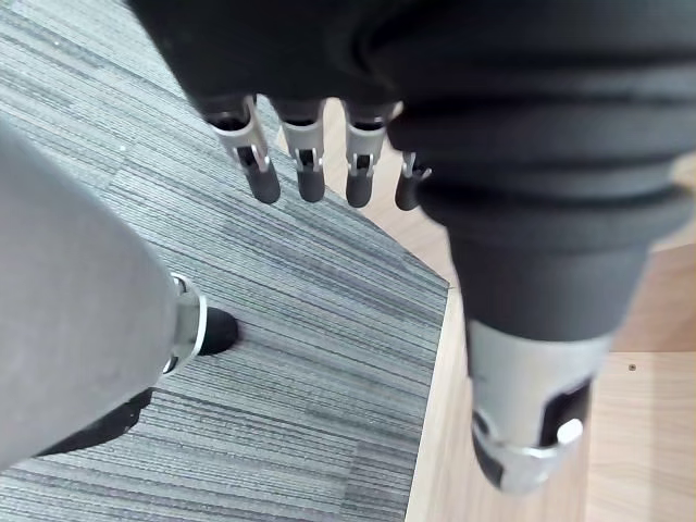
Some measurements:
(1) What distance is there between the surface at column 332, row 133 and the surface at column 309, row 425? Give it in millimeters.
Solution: Approximately 424 millimeters.
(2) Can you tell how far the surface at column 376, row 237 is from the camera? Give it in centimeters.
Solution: That's 62.1 centimeters.
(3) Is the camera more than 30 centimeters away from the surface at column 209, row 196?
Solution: yes
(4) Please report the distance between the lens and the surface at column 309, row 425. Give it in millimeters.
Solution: 503 millimeters or so.
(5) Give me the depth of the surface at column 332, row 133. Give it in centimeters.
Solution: 42.3 centimeters from the camera.
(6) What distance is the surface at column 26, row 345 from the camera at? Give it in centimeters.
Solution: Its depth is about 7.6 centimeters.
